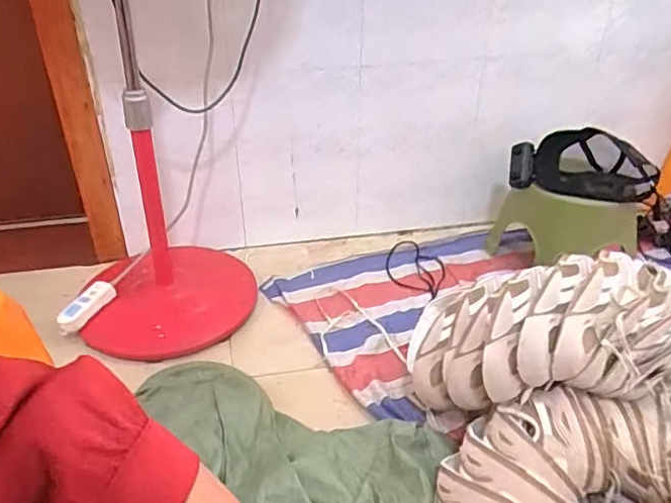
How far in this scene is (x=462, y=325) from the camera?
0.942 m

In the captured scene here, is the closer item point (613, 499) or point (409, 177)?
point (613, 499)

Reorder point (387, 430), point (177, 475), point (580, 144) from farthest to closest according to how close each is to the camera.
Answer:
point (580, 144)
point (387, 430)
point (177, 475)

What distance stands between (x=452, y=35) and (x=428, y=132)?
0.252m

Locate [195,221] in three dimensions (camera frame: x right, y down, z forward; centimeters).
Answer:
(-40.9, -8.7, 164.4)

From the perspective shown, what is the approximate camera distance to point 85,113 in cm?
161.5

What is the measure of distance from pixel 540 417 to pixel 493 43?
966 mm

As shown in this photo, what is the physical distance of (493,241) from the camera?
1560mm

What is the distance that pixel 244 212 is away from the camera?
1611mm

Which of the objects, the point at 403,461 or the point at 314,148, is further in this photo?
the point at 314,148

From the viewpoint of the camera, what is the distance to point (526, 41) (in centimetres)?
142.5

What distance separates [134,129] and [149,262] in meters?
0.329

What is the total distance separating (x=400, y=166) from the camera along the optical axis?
1.593 m

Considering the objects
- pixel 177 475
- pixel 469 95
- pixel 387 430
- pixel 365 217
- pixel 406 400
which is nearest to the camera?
pixel 177 475

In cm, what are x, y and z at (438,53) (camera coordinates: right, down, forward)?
(25.5, -49.5, 143.0)

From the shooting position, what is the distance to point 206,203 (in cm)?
161.2

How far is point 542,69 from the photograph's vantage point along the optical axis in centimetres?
148.1

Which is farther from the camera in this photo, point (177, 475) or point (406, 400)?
point (406, 400)

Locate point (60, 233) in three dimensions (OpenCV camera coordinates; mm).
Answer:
(-1000, -64, 2026)

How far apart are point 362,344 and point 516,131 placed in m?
0.773

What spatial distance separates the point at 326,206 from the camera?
1.624m

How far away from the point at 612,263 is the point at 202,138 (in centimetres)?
99.1

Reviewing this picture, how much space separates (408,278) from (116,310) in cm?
74.3
